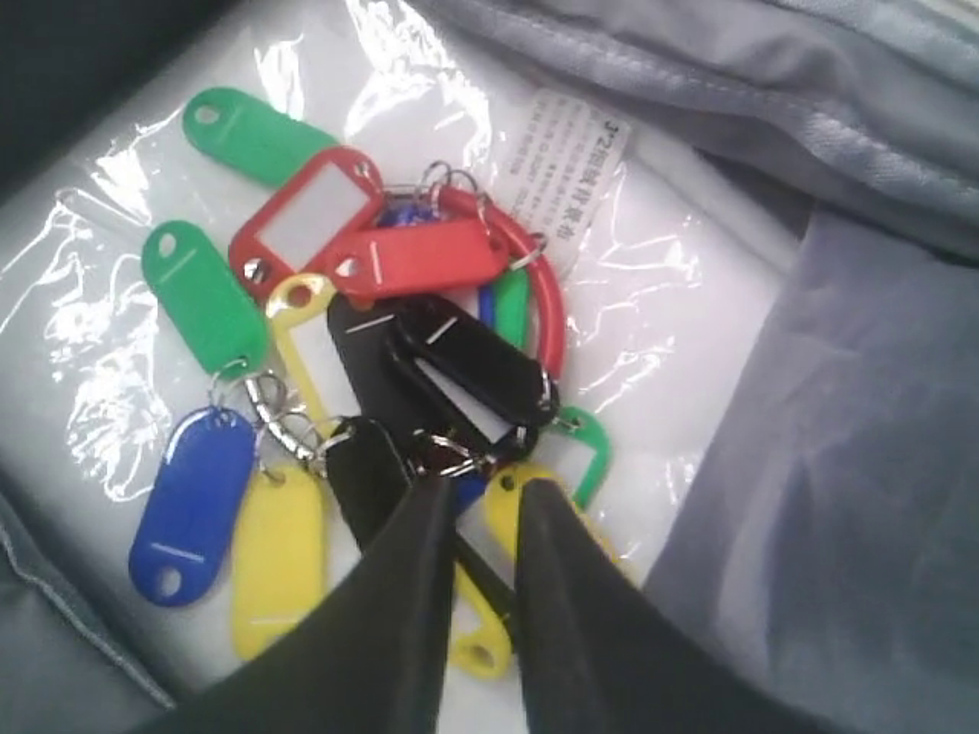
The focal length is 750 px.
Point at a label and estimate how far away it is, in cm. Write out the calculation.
Pixel: (559, 164)
Opposite edges: (530, 230), (586, 104)
Size in pixels = sqrt((586 - 530)^2 + (230 - 104)^2) = 138 px
True size ≈ 3.7 cm
Distance from the camera = focal length * true size / size in pixels = 750 * 3.7 / 138 = 20.1 cm
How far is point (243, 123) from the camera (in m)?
0.209
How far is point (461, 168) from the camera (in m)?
0.210
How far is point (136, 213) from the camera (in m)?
0.210
